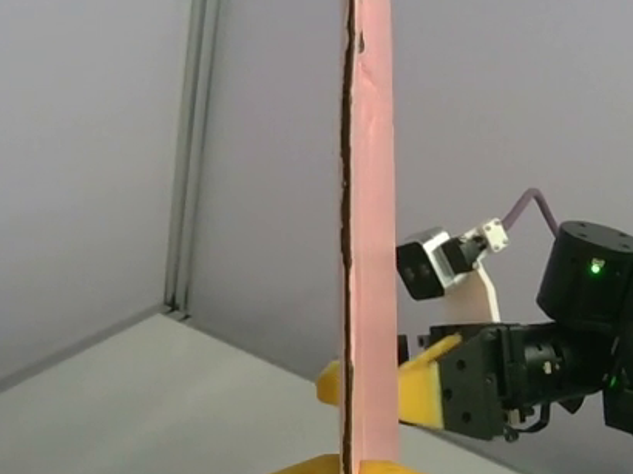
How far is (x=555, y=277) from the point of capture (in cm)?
35.5

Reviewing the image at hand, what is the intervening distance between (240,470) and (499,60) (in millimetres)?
541

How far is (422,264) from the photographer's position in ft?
1.217

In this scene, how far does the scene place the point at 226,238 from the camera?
90.2cm

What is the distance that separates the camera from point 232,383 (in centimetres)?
80.6

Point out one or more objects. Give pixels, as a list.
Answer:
- sheet [368, 201]

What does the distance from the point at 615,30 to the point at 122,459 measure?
2.269 feet

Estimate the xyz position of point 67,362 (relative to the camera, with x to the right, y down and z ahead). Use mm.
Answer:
(-320, 161, 789)

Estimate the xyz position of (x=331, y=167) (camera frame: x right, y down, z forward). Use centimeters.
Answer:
(2.0, -9.1, 80.3)

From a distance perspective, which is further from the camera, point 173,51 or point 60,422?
point 173,51

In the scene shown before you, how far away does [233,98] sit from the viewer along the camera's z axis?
2.750ft

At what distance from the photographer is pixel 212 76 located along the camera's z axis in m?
0.843

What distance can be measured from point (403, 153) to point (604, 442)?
1.482 feet

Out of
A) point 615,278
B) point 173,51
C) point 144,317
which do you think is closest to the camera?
point 615,278

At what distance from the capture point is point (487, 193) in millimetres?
727

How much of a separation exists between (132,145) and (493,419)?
0.617 m

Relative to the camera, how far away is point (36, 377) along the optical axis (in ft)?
2.460
